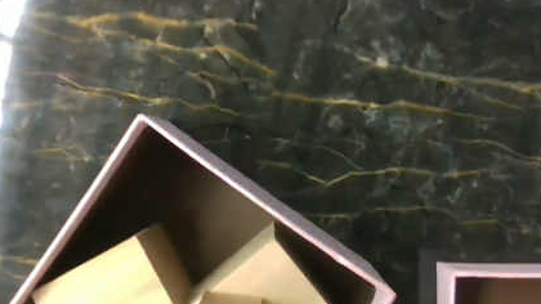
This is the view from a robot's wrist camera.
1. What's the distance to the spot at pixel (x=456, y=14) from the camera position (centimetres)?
34.3 centimetres.
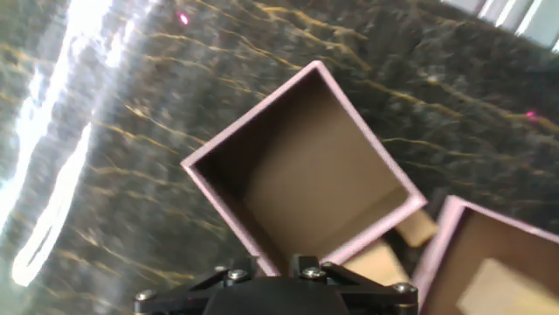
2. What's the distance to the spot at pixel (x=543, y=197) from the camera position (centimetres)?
39.4 centimetres.
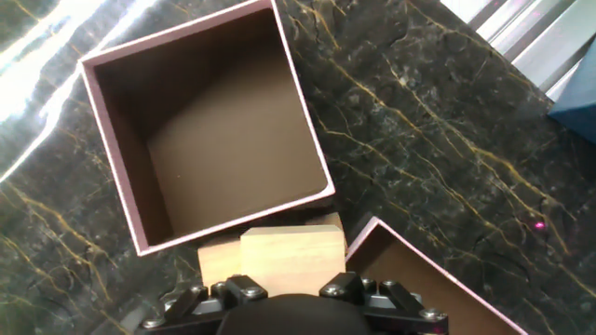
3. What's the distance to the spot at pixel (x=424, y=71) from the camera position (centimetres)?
35.5 centimetres.
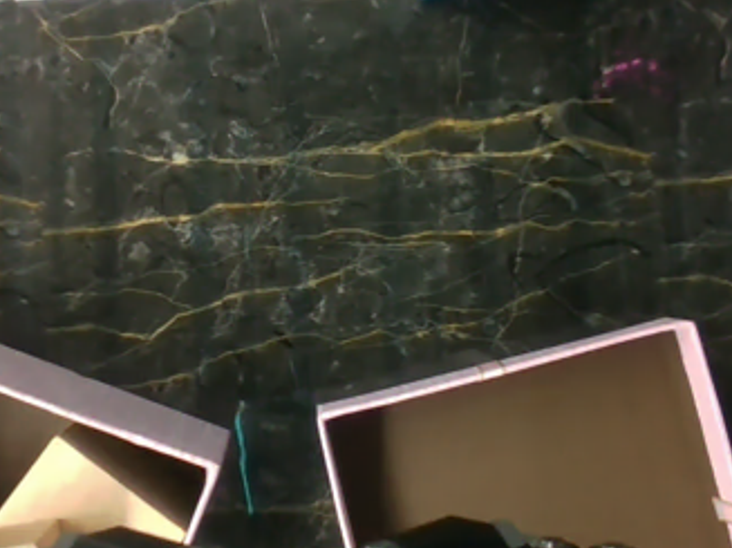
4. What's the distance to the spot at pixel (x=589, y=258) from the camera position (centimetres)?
43.8 centimetres.
